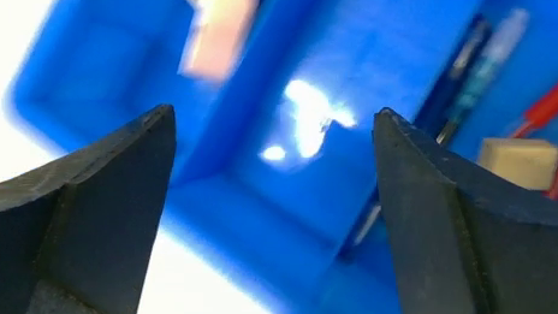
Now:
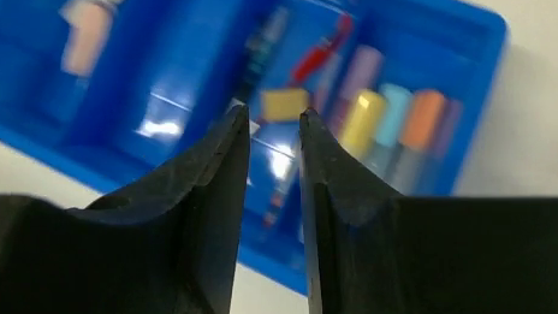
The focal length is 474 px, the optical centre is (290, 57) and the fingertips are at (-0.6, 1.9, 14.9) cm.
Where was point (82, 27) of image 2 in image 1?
[211, 11]
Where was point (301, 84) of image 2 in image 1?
[542, 135]
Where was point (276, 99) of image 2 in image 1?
[507, 158]
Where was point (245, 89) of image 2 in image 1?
[450, 131]
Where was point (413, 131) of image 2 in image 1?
out of view
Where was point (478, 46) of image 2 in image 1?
out of view
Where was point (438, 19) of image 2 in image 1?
out of view
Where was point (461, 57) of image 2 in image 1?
out of view
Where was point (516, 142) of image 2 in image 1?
out of view
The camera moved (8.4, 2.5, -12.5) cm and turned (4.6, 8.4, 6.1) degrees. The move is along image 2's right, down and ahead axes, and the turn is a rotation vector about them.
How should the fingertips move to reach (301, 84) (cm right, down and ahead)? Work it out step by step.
Match in image 1: (542, 135)
Lens distortion: small
Without the rotation = (542, 135) rotated by (-4.6, -8.4, -6.1) degrees = (470, 146)
Disparity in x = 470 - 301 = 169 px
Pixels from centre = 470 - 290 = 180 px
Depth = (focal length · move right - pixels from centre · move ahead) / disparity = (474 · 8.4 - 180 · (-12.5)) / 169 = (3981.6 - (-2250)) / 169 = 6231.6 / 169 = 36.9 cm
Right of the camera = (x - centre x) · depth / focal length = (301 - 290) · 36.9 / 474 = 0.9 cm
Down from the camera = (y - centre y) · depth / focal length = (84 - 57) · 36.9 / 474 = 2.1 cm
From the fingertips = (right, down, depth) - fingertips = (0.9, 2.1, 36.9) - (-0.6, 1.9, 14.9) = (1.5, 0.2, 22.0) cm
Between the fingers? no
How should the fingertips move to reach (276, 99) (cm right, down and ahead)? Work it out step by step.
Match in image 1: (507, 158)
Lens distortion: small
Without the rotation = (507, 158) rotated by (-4.6, -8.4, -6.1) degrees = (442, 172)
Disparity in x = 442 - 276 = 166 px
Pixels from centre = 442 - 290 = 152 px
Depth = (focal length · move right - pixels from centre · move ahead) / disparity = (474 · 8.4 - 152 · (-12.5)) / 166 = (3981.6 - (-1900)) / 166 = 5881.6 / 166 = 35.4 cm
Right of the camera = (x - centre x) · depth / focal length = (276 - 290) · 35.4 / 474 = -1.0 cm
Down from the camera = (y - centre y) · depth / focal length = (99 - 57) · 35.4 / 474 = 3.1 cm
From the fingertips = (right, down, depth) - fingertips = (-1.0, 3.1, 35.4) - (-0.6, 1.9, 14.9) = (-0.4, 1.2, 20.5) cm
Between the fingers? no
